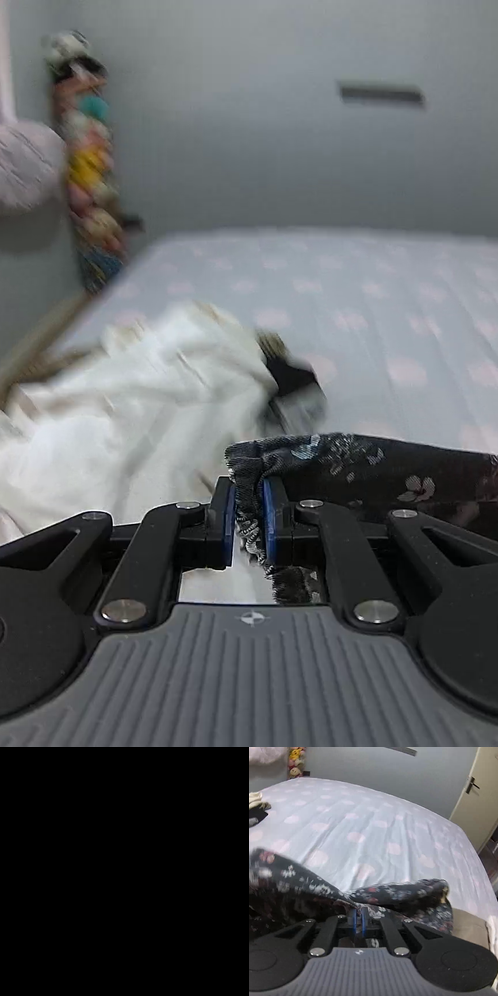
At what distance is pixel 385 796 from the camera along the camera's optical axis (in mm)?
1035

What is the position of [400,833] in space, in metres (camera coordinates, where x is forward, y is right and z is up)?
(0.644, 0.125, 0.174)

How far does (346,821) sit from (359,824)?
6.0cm

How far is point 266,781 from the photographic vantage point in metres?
1.22

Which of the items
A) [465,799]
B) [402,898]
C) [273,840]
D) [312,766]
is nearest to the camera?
[402,898]

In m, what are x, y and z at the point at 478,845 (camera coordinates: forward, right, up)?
(1.654, 1.492, 0.388)

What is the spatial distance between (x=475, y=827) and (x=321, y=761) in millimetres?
2224

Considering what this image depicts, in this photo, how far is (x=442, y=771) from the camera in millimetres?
1275

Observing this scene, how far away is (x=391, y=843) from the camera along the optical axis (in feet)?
1.85

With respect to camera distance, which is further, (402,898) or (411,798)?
(411,798)

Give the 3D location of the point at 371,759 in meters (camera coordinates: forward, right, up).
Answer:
(1.405, 0.013, 1.380)

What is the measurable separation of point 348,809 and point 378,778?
122.5 centimetres

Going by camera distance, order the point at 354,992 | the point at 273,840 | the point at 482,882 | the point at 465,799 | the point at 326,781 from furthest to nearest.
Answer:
the point at 465,799 → the point at 326,781 → the point at 482,882 → the point at 273,840 → the point at 354,992

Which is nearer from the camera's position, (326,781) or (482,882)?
(482,882)

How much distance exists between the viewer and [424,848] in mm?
611

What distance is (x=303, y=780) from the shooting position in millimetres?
991

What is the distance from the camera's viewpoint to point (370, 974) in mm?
43

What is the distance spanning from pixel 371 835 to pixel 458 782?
5.144 ft

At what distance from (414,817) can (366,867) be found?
60.7 centimetres

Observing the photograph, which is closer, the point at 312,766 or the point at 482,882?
the point at 482,882

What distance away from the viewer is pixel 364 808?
2.449ft

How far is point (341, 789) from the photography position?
0.92 metres

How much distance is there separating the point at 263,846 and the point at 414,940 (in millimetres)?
512
